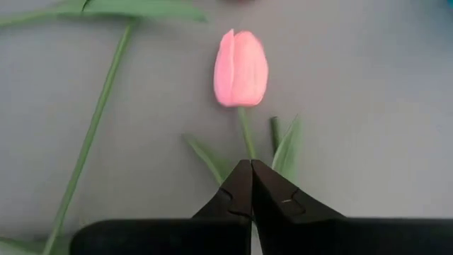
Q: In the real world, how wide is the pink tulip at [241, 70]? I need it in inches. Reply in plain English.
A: Width-wise, the pink tulip at [241, 70] comes in at 1.3 inches.
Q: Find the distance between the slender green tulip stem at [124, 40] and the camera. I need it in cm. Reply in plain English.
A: From where the picture was taken, the slender green tulip stem at [124, 40] is about 14.7 centimetres away.
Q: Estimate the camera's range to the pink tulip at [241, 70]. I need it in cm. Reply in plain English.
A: Measured from the camera, the pink tulip at [241, 70] is 13.3 centimetres away.
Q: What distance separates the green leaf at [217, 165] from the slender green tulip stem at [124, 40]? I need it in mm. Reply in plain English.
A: Between the green leaf at [217, 165] and the slender green tulip stem at [124, 40], the distance is 101 millimetres.
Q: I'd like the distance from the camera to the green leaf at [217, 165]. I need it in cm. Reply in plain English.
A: From where the picture was taken, the green leaf at [217, 165] is about 15.1 centimetres away.
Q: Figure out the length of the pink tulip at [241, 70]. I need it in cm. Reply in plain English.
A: From one end to the other, the pink tulip at [241, 70] is roughly 4.5 centimetres.
